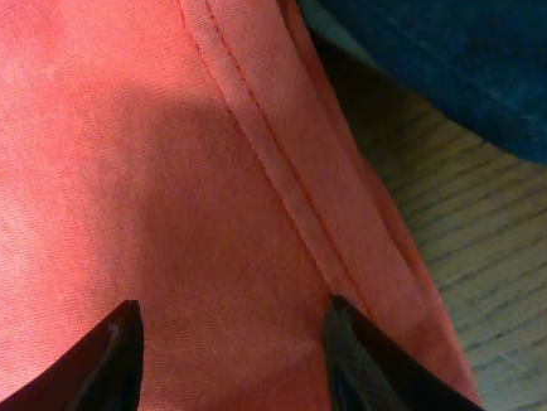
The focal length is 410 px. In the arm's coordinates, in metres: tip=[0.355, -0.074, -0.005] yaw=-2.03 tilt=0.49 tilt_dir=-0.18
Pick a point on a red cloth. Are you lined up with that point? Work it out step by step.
Red cloth: at (97, 158)
Going straight down, the gripper lands at: (233, 326)
Gap right in the picture ≈ -0.035 m
Gap up in the picture ≈ 0.041 m
Picture right, in the arm's axes = (cos(yaw), sin(yaw)) = (cos(-2.03), sin(-2.03)) = (-0.443, -0.896)
Picture up, in the arm's axes = (-sin(yaw), cos(yaw)) = (0.896, -0.443)
Move = gap right · picture right + gap up · picture up = -0.035 · (-0.443, -0.896) + 0.041 · (0.896, -0.443) = (0.052, 0.013) m
New position = tip + move = (0.355, -0.074) + (0.052, 0.013) = (0.407, -0.061) m
Length of the move = √(0.052² + 0.013²) = 0.054 m
Lined up (within 0.02 m)? 0.054 ≥ 0.02, so no
